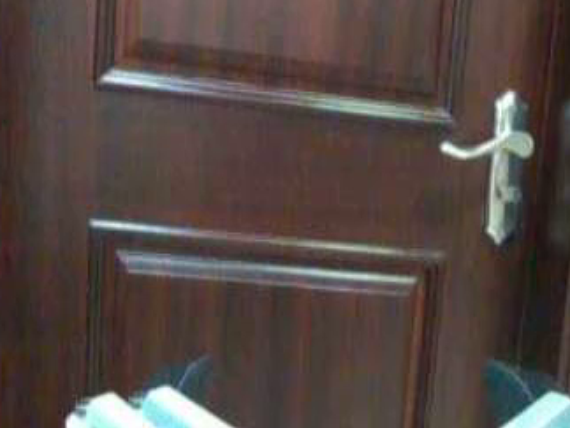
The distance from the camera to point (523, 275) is 75.7 centimeters.
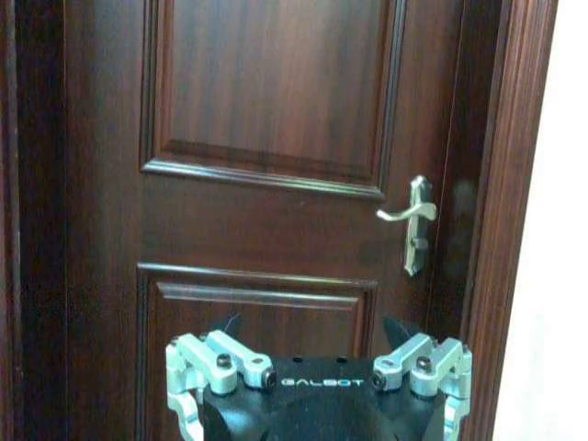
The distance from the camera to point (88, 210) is 52.5 centimeters.
